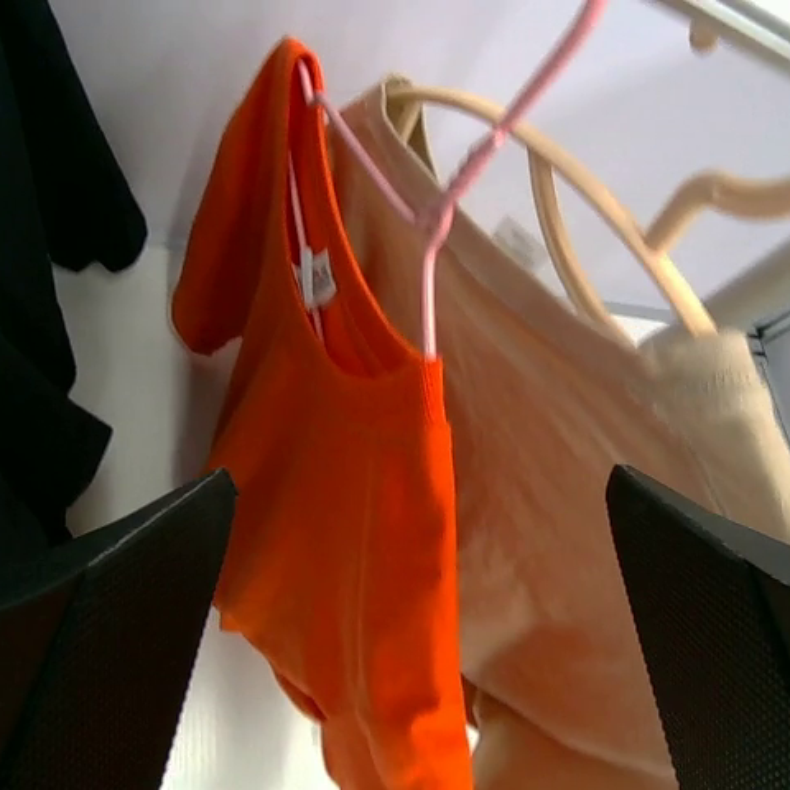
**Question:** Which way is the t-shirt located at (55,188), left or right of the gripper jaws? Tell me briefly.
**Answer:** Looks like left.

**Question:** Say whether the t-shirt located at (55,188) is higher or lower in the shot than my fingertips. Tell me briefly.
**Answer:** The t-shirt located at (55,188) is higher in the shot.

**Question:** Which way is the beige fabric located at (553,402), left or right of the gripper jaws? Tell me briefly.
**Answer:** Looks like right.

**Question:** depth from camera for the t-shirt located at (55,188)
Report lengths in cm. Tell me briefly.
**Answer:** Depth: 46.1 centimeters.

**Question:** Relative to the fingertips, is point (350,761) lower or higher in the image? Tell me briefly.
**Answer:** Point (350,761) is lower in the image.

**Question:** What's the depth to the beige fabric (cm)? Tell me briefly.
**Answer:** 25.7 centimeters.

